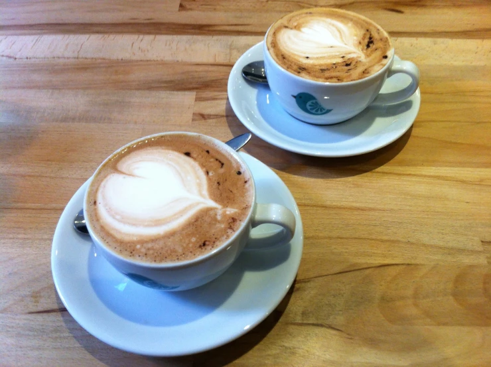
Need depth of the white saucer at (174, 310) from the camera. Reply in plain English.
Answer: The white saucer at (174, 310) has a depth from the camera of 32.2 centimetres.
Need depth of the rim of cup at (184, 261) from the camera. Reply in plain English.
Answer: The rim of cup at (184, 261) has a depth from the camera of 28.9 centimetres.
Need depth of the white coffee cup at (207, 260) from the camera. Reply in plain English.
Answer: The white coffee cup at (207, 260) has a depth from the camera of 29.3 centimetres.
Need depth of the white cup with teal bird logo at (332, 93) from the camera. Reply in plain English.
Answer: The white cup with teal bird logo at (332, 93) has a depth from the camera of 40.1 centimetres.
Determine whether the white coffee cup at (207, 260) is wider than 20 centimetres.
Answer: no
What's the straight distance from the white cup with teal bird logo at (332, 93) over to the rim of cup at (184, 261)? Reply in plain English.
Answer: distance from the white cup with teal bird logo at (332, 93) to the rim of cup at (184, 261) is roughly 18.6 centimetres
